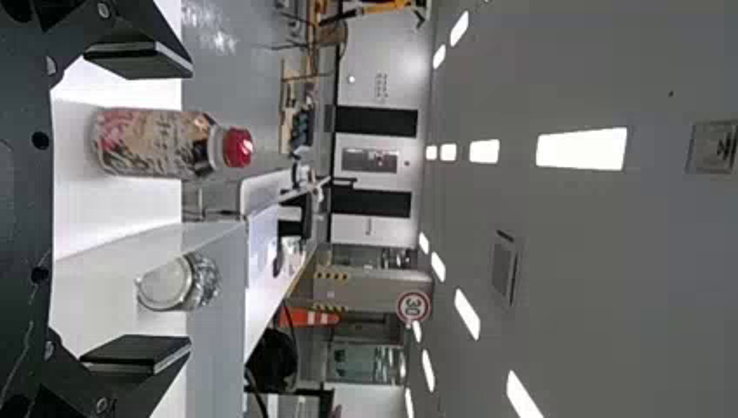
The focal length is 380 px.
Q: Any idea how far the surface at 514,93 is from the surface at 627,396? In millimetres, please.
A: around 3348 millimetres
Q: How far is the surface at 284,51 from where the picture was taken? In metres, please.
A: around 4.594 metres
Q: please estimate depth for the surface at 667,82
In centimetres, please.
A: around 214.3 centimetres
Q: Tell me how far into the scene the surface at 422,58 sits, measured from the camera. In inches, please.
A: around 371.0 inches
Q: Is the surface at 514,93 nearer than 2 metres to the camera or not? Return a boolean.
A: false
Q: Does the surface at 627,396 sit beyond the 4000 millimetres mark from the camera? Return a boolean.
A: false
